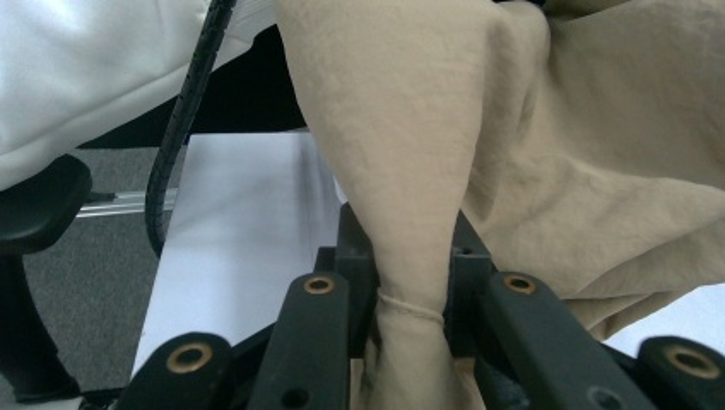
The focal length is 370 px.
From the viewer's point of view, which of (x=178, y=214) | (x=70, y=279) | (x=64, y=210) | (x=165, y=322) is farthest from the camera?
(x=70, y=279)

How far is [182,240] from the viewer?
27.6 centimetres

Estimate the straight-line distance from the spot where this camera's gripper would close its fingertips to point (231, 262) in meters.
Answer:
0.186

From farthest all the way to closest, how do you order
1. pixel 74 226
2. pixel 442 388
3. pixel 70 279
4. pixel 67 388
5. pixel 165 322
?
pixel 74 226 > pixel 70 279 > pixel 67 388 > pixel 165 322 > pixel 442 388

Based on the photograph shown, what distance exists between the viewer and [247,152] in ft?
1.140

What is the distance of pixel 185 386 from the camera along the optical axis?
2.04 inches

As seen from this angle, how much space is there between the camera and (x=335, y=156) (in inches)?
3.37

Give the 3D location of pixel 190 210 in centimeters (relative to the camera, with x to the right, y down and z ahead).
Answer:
(-13.6, 0.5, 29.5)

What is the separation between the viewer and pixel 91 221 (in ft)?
3.658

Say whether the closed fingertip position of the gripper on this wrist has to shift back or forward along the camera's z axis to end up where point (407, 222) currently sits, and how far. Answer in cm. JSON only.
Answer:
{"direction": "back", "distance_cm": 3.2}

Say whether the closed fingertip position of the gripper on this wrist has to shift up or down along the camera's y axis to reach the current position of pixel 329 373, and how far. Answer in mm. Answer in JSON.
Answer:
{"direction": "down", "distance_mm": 17}

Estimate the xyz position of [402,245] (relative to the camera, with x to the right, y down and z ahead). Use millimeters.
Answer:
(9, 9, 79)

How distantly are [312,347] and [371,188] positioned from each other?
0.121 feet

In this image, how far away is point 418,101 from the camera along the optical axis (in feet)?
0.276

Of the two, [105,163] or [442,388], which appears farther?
[105,163]

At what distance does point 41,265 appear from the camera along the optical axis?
1004 mm

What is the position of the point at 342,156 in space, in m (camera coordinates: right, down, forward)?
(-0.004, -0.011, 0.084)

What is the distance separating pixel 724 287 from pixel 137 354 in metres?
0.403

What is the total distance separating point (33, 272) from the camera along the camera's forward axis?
0.989 meters

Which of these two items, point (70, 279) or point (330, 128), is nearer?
point (330, 128)

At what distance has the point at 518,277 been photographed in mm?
74

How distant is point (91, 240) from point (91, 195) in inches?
7.05

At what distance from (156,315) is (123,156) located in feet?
4.299

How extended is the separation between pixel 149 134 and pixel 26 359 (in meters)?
0.914

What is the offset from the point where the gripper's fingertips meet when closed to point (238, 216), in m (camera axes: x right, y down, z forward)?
(-0.107, 0.003, 0.182)

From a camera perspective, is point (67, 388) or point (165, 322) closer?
point (165, 322)

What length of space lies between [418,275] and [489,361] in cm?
2.1
